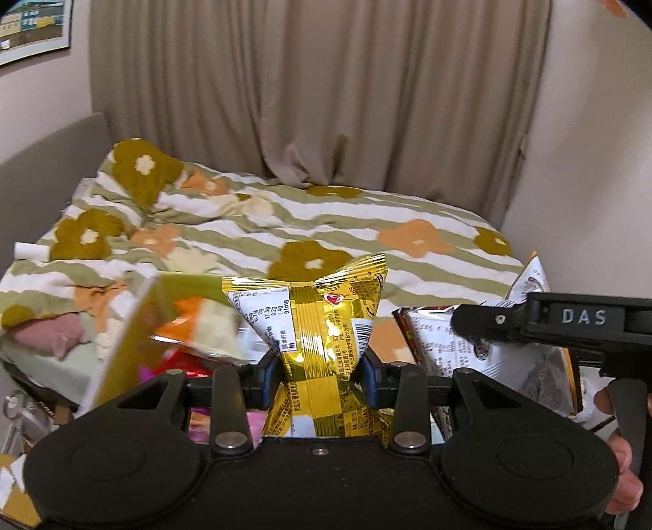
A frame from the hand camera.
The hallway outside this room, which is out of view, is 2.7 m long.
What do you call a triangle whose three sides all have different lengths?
A scalene triangle
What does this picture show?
A black gripper holds a shiny yellow packet in front of a bed with a striped, flowered cover, with a box of other packets beside it and a long curtain behind.
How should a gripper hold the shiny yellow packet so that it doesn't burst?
Gently, with a light squeeze
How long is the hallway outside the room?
The hallway is 2.7 m long.
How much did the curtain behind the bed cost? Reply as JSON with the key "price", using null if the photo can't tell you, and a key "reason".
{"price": null, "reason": "The photo doesn't show what the curtain cost."}
What's the camera's distance to the beige curtain at (326,90)?
About 1064mm
what depth is pixel (561,191) at
About 907mm
